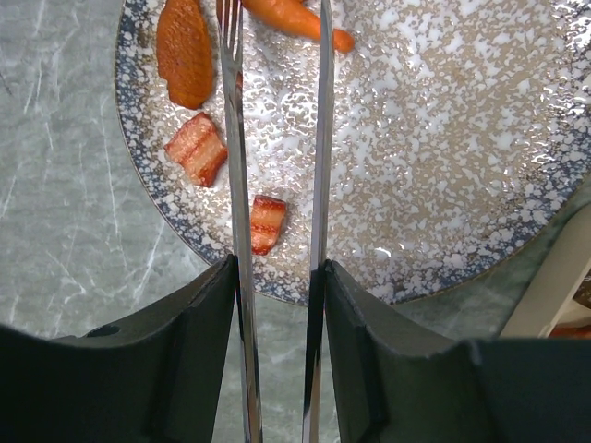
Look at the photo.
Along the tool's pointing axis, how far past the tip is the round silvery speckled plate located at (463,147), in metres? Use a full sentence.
Ignoring sideways offset, the round silvery speckled plate located at (463,147) is ahead of the fingertips along the gripper's axis by 0.080 m.

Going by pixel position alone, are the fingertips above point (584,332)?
Yes.

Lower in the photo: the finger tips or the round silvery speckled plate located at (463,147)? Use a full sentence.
In the photo, the finger tips appear lower than the round silvery speckled plate located at (463,147).

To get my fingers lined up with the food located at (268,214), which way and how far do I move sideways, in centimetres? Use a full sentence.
For the fingers to line up with the food located at (268,214), the hand should shift 1.0 cm left.

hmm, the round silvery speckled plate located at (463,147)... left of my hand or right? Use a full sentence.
The lateral correction needed for the round silvery speckled plate located at (463,147) is to the right.

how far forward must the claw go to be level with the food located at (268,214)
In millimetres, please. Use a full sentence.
Measured along the approach axis, the fingertips are short of the food located at (268,214) by 57 mm.

